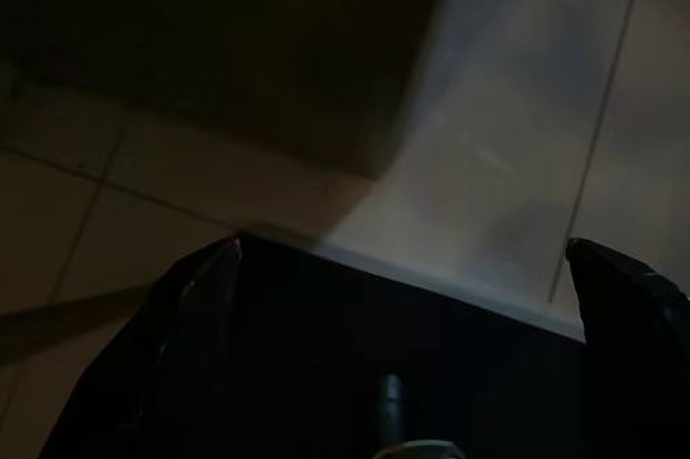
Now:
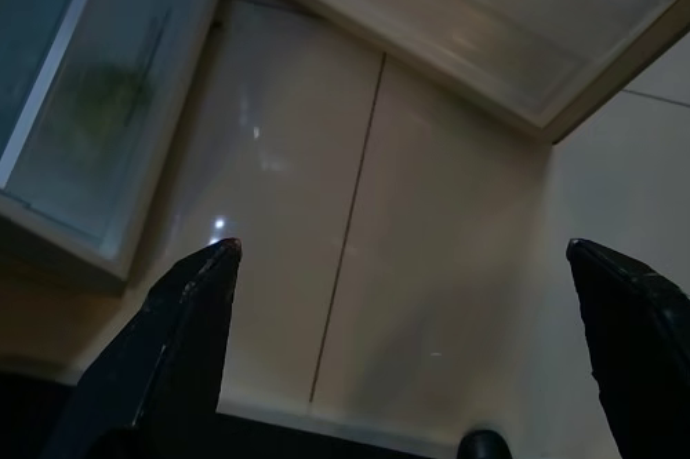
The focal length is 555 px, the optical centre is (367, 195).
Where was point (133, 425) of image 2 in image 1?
on the gripper
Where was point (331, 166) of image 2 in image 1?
[582, 67]
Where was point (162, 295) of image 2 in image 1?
on the gripper
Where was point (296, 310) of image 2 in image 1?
[542, 211]
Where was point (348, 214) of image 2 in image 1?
[597, 119]
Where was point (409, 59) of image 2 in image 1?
out of view
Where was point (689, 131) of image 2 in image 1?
out of view
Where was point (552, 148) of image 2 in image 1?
out of view
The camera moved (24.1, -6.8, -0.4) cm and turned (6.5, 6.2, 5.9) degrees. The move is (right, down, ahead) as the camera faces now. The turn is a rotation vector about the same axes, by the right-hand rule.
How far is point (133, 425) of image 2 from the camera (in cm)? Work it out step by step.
In image 1: it moves with the camera, so can't triangulate
Depth ≈ 6.3 cm
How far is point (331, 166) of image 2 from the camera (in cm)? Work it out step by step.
In image 1: (582, 67)
Lens distortion: small
Corrected for the turn = (582, 67) rotated by (-6.5, -6.2, -5.9) degrees = (502, 118)
Parallax in x = 502 - 331 = 171 px
Pixels from centre = 502 - 367 = 135 px
Depth = (focal length · move right - pixels from centre · move ahead) / parallax = (555 · 24.1 - 135 · (-0.4)) / 171 = (13375.5 - (-54)) / 171 = 13429.5 / 171 = 78.5 cm
